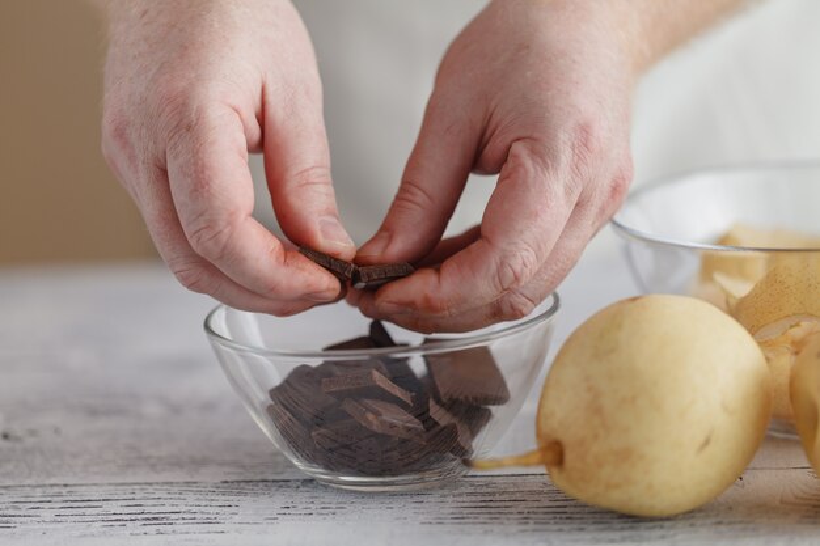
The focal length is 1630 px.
1. Now find how far the bowl of chocolate @ (377, 389) is from the dark chocolate pile @ (388, 407). Tell me briefly.
Around 8 millimeters, point to point.
2. How far away from the viewer does the bowl of chocolate @ (377, 389) sit? Answer in a sentence.
Its depth is about 572 millimeters.
3. I'd like the distance from the camera to the piece of dark chocolate @ (364, 386). Answer in a sentence.
It's roughly 572 millimeters from the lens.
4. please estimate depth for the dark chocolate pile @ (388, 407)
Tell me briefly.
Approximately 574 millimeters.
